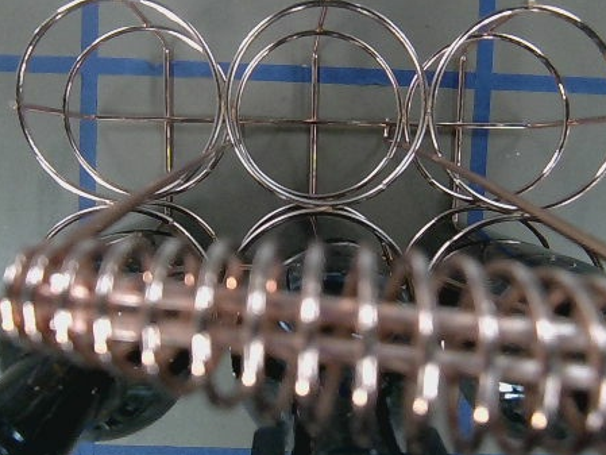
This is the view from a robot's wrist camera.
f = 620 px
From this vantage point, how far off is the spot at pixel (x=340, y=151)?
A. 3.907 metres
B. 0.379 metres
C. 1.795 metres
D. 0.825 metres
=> B. 0.379 metres
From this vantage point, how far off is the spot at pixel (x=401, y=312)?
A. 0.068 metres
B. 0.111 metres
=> B. 0.111 metres
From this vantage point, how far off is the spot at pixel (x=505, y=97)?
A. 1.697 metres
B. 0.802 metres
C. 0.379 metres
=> C. 0.379 metres
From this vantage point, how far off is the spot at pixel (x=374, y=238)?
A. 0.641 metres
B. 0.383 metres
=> B. 0.383 metres
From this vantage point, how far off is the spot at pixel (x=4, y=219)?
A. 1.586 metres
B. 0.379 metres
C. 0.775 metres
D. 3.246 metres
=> B. 0.379 metres
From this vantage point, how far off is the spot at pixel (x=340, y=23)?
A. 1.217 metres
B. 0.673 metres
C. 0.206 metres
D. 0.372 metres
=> D. 0.372 metres
